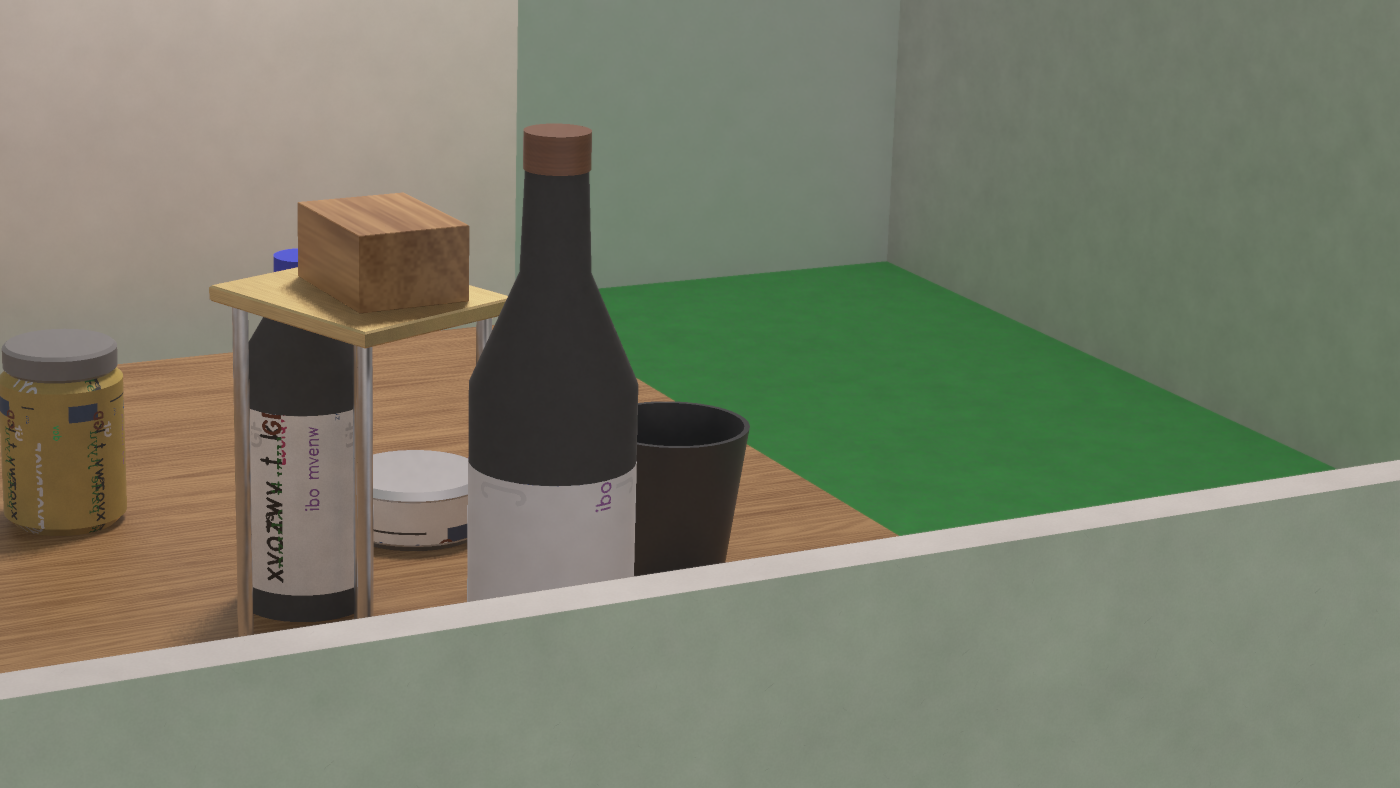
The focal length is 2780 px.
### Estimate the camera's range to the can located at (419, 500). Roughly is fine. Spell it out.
one hundred fifty-six centimetres

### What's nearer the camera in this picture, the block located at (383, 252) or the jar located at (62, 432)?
the block

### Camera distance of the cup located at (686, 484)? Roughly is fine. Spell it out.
one hundred forty-eight centimetres

